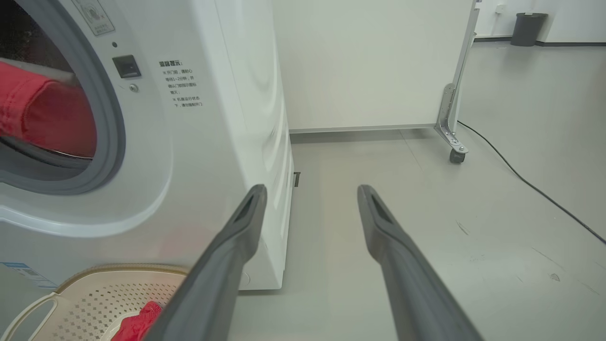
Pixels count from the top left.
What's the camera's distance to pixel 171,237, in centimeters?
36.7 centimeters

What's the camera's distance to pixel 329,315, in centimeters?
45.9 centimeters

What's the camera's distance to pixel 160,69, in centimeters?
21.6 centimeters

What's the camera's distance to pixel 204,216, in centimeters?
33.9 centimeters

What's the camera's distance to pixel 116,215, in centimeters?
35.8 centimeters

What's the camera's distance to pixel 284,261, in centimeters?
53.2 centimeters

